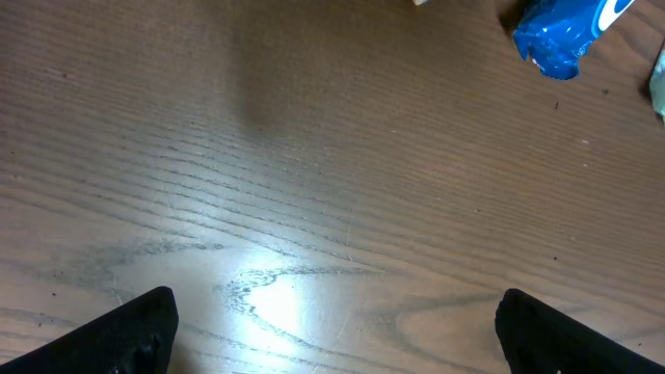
Question: How far is point 160,144 from where the picture was taken? Tell me briefly.
Answer: That's 19.7 centimetres.

Question: Give me the depth of point 197,107. Tell me briefly.
Answer: It's roughly 19.5 centimetres from the lens.

Question: Next, the distance between point 331,249 and point 197,107. Tell me briefly.
Answer: About 12.4 centimetres, straight-line.

Question: How far does point 259,267 sit from point 375,90? Tell me briefly.
Answer: Roughly 13.9 centimetres.

Question: Please give distance of point 67,284 from point 160,144. Tell me briefly.
Answer: That's roughly 10.8 centimetres.

Question: What's the range from the camera to point 67,284? Tell me briefly.
Answer: Its depth is about 20.9 centimetres.

Question: Please report the distance between the lens and point 331,249. Tell me briefly.
Answer: Estimated at 23.4 centimetres.

Question: Please tell me the depth of point 259,267 as seen from the camera. Tell me briefly.
Answer: The depth is 22.8 centimetres.

